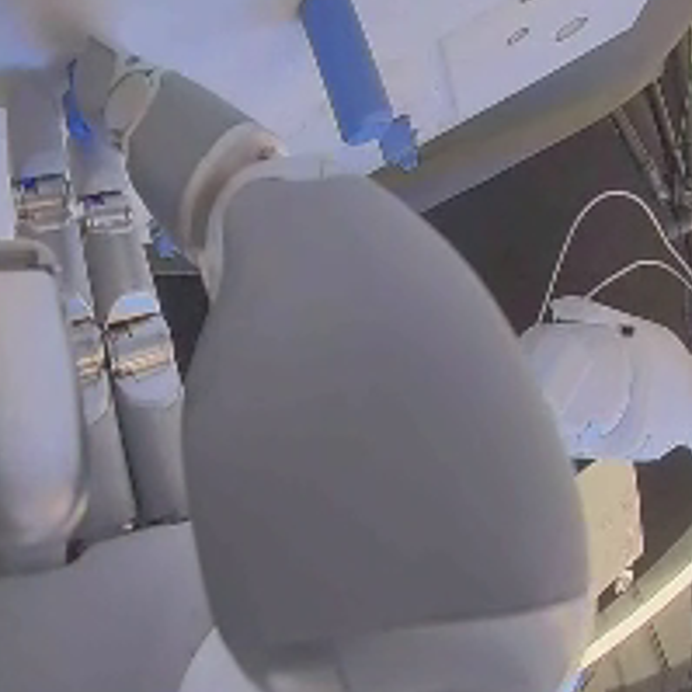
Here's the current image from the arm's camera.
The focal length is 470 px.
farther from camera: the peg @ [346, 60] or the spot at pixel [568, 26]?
That would be the spot at pixel [568, 26].
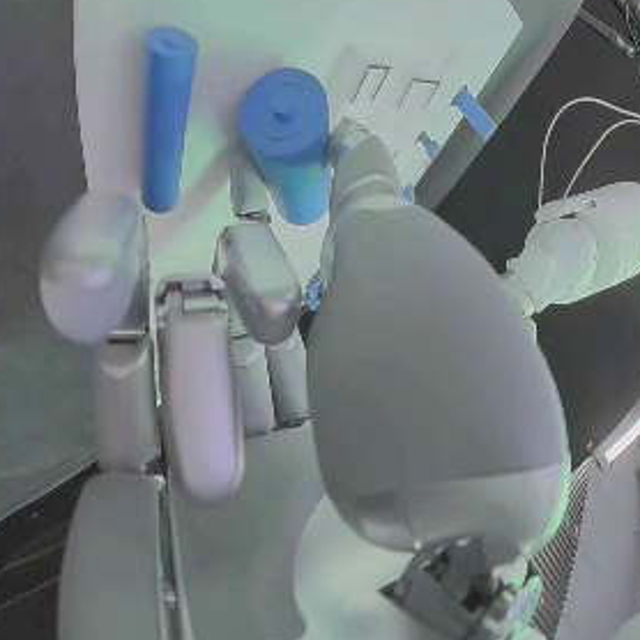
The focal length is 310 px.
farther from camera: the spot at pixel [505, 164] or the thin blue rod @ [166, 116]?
That would be the spot at pixel [505, 164].
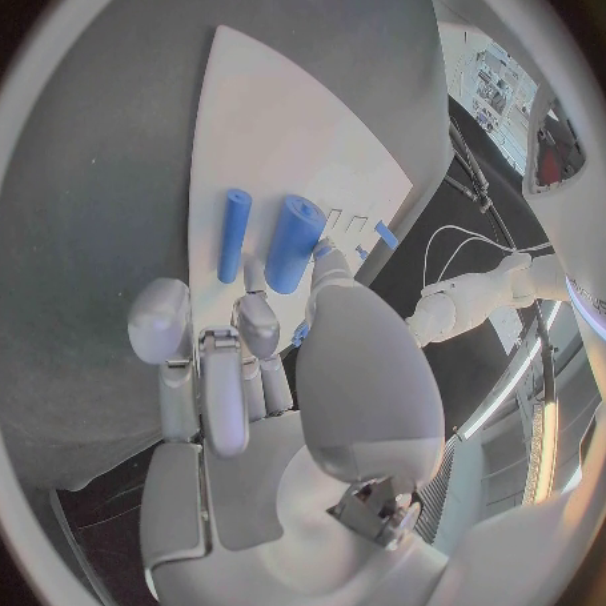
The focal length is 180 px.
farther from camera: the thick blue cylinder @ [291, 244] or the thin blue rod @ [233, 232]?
That would be the thick blue cylinder.
